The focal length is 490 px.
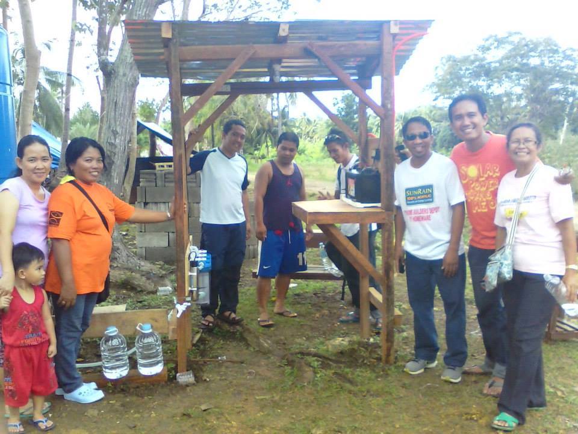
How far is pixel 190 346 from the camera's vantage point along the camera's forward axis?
4.00m

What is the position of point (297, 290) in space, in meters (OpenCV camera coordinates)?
(0.10, 0.90, 6.07)

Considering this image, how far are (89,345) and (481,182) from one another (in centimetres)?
337

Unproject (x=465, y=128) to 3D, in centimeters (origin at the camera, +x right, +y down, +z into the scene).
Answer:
(110, -55, 309)

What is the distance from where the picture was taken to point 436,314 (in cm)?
506

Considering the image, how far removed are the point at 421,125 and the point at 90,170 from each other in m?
2.16

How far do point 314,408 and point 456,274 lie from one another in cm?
127

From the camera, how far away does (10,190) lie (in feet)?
9.07

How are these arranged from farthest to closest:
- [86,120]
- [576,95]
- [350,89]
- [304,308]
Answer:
[86,120]
[576,95]
[304,308]
[350,89]

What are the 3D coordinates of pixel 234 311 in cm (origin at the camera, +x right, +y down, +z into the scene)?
(-51, 89, 468)

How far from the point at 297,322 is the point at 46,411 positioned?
244 cm

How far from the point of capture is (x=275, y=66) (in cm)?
423

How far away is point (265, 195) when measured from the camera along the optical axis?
463cm

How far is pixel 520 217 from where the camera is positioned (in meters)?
2.74

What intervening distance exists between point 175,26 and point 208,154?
4.45ft

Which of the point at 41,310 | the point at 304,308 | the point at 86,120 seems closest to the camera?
the point at 41,310

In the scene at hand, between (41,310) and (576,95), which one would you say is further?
(576,95)

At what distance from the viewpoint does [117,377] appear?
10.9 ft

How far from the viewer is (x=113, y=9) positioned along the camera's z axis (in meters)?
9.40

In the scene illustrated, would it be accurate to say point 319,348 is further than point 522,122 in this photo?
Yes

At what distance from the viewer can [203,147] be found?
2603 centimetres

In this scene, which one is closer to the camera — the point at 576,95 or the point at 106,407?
the point at 106,407

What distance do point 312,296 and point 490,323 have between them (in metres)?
2.79
